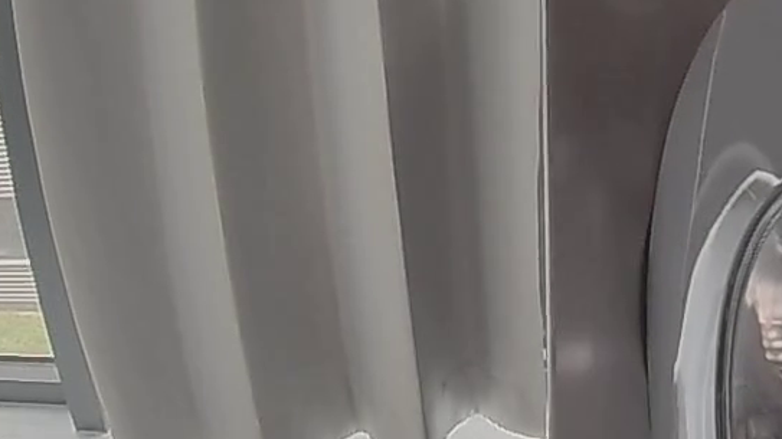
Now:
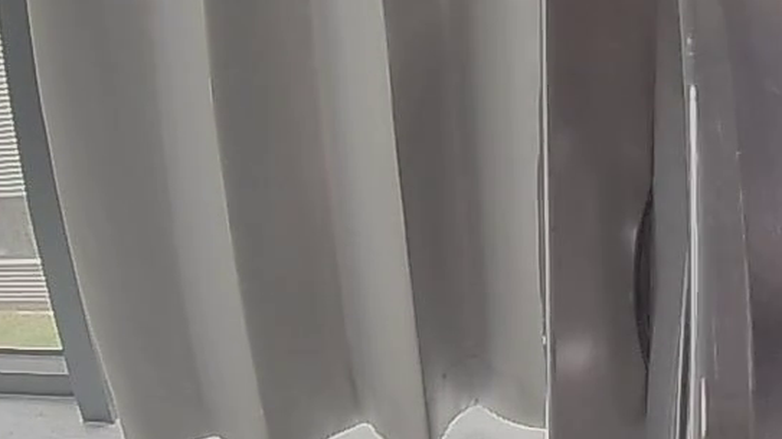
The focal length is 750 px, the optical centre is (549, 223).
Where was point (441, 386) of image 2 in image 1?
[439, 395]
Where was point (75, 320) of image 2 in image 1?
[66, 330]
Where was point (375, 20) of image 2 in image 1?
[370, 21]
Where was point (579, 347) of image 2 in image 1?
[584, 352]
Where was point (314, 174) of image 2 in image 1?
[309, 179]
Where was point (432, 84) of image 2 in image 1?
[430, 86]
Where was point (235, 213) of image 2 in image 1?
[228, 219]
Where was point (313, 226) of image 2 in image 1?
[308, 232]
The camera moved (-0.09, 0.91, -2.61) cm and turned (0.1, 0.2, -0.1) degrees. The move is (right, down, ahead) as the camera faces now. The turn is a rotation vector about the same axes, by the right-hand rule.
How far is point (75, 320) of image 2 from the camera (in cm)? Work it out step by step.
In image 1: (66, 330)
Lens distortion: too large to triangulate
Depth ≈ 108.4 cm
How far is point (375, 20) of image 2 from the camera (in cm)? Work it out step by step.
In image 1: (370, 21)
Lens distortion: small
Corrected for the turn = (370, 21) rotated by (-0.1, -0.2, 0.1) degrees = (368, 22)
Disparity in x = 368 − 375 = -7 px, too small to triangulate
Depth ≈ 87.5 cm
